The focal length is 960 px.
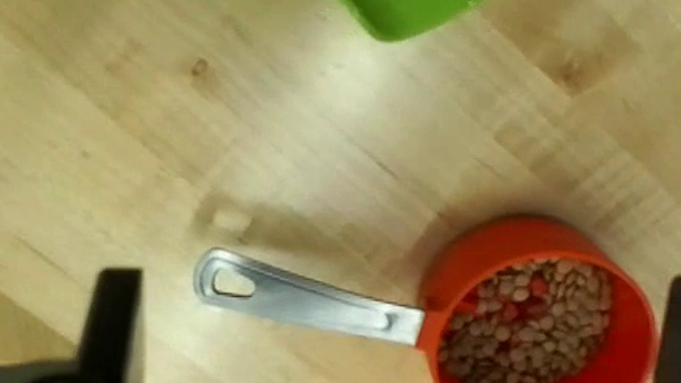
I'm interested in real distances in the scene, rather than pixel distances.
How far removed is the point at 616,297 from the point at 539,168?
54mm

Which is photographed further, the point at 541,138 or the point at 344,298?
the point at 541,138

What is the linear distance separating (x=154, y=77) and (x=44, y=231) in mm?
69

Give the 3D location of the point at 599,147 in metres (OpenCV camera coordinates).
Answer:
(0.087, -0.015, 0.337)

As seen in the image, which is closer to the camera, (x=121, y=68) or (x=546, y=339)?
(x=121, y=68)

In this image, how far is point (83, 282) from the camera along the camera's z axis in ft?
1.11

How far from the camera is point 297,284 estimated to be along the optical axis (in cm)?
31.0

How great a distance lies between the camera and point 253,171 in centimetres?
32.8

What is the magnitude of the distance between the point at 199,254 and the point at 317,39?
8.7cm

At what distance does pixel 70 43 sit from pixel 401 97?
0.11 m

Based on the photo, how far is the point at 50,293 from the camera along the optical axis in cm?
33.8

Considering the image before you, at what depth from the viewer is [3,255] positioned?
0.33 m

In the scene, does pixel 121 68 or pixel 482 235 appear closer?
pixel 121 68

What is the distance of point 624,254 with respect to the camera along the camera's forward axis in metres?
0.35

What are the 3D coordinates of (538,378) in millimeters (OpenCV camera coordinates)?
(71, 68, 357)

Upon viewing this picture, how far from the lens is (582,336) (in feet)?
1.16

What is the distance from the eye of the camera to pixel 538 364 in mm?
355
